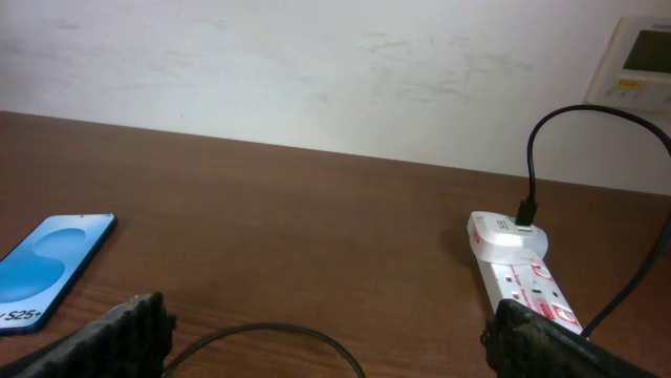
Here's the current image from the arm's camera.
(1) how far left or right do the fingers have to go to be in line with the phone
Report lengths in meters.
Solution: 0.274 metres left
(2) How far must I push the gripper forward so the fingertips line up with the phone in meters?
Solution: 0.184 metres
